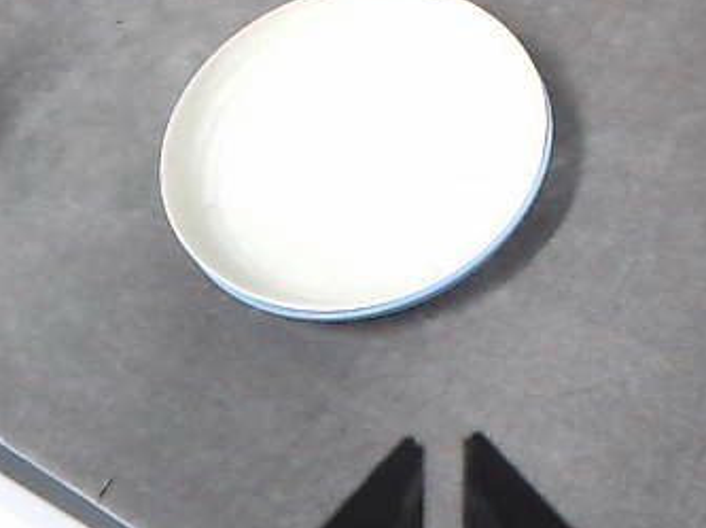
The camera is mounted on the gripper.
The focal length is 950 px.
Is the thin blue plate @ (x=507, y=217)'s width under 6 in? -> No.
what is distance of the white plate @ (x=355, y=147) to the camera -> 20.1 in.
What's the camera depth reading for the thin blue plate @ (x=507, y=217)? -> 17.7 in.
